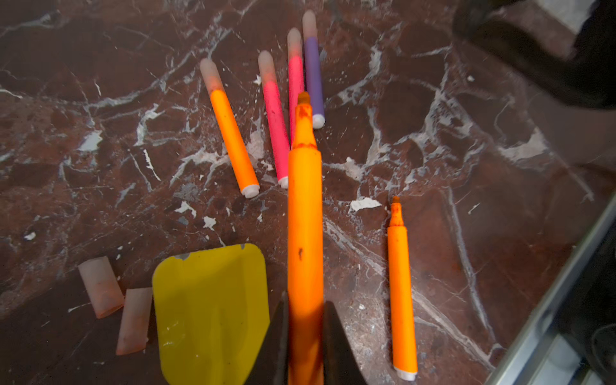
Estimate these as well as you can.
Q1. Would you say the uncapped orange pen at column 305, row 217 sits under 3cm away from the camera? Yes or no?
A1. No

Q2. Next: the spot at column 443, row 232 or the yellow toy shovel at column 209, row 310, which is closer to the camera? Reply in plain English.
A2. Between the spot at column 443, row 232 and the yellow toy shovel at column 209, row 310, the lens is nearest to the yellow toy shovel at column 209, row 310.

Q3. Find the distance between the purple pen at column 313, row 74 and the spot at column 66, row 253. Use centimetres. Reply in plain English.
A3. The segment joining the purple pen at column 313, row 74 and the spot at column 66, row 253 has a length of 24.7cm.

